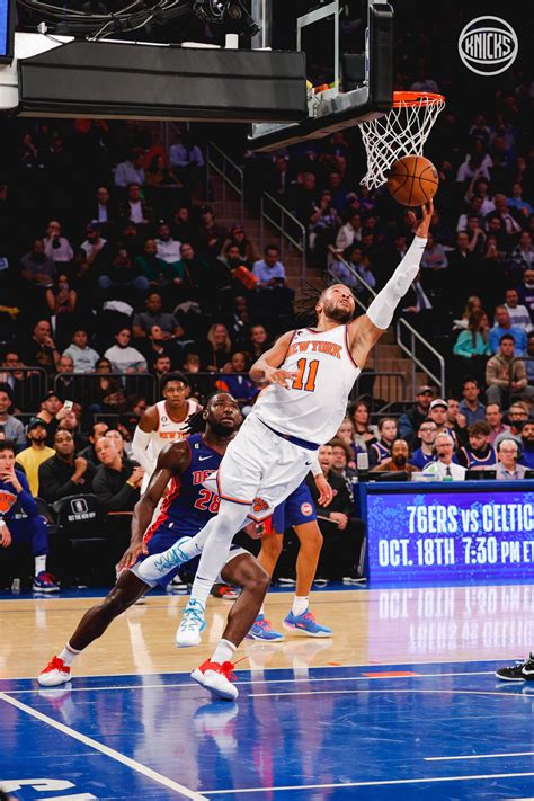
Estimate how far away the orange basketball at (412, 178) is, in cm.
750.0
